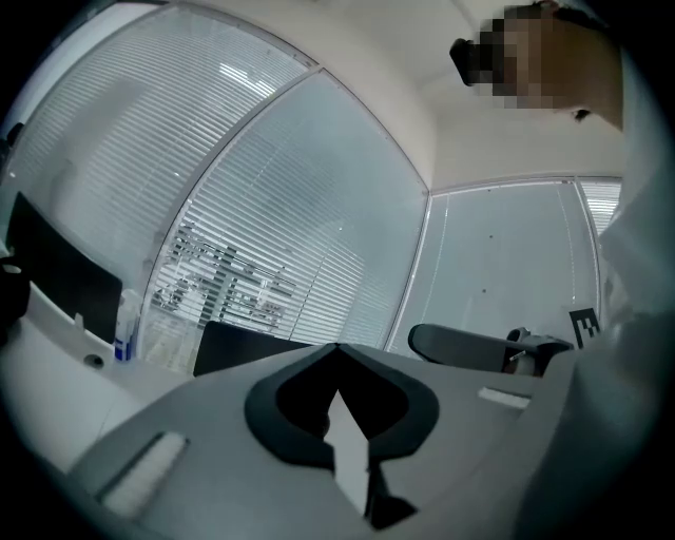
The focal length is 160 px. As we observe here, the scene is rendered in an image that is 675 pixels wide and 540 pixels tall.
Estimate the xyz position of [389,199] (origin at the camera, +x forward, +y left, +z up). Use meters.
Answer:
(0.880, -0.309, 0.407)

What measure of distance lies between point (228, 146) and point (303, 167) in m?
0.29

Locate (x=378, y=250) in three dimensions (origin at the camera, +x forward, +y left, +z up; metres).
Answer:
(0.853, -0.221, 0.097)

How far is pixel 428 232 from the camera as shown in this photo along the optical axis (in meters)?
1.10

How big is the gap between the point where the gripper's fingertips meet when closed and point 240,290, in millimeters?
504

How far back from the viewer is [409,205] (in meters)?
1.01

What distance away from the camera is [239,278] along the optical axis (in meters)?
0.48

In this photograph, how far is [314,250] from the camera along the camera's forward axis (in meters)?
0.64

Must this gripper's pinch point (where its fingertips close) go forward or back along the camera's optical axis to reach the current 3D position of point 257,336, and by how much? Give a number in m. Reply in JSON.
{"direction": "forward", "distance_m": 0.385}

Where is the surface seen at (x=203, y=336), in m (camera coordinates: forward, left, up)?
(0.386, 0.420, -0.215)

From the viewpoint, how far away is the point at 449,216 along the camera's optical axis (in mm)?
1009

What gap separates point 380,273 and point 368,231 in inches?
9.80

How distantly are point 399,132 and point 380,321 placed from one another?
51.99 inches

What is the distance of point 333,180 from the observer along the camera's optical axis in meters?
0.65

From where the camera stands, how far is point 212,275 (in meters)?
0.43

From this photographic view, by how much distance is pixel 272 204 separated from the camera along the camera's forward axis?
20.53 inches

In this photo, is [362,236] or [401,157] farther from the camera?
[401,157]

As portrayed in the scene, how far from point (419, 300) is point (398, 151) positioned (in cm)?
102.2

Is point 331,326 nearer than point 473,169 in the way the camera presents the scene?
Yes

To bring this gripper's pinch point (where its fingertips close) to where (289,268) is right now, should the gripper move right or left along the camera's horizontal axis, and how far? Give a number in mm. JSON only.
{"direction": "left", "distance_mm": 189}

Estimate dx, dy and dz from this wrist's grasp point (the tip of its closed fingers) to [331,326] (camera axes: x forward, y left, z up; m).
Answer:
(0.609, 0.036, -0.220)

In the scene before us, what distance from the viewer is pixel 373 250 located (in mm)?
835

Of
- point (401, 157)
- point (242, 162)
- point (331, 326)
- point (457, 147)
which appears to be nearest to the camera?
point (242, 162)

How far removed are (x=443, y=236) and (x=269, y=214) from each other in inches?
43.38

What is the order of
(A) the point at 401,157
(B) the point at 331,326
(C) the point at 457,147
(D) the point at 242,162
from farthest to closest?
(C) the point at 457,147
(A) the point at 401,157
(B) the point at 331,326
(D) the point at 242,162

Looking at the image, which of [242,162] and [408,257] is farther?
[408,257]

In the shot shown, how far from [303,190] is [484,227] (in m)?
1.10
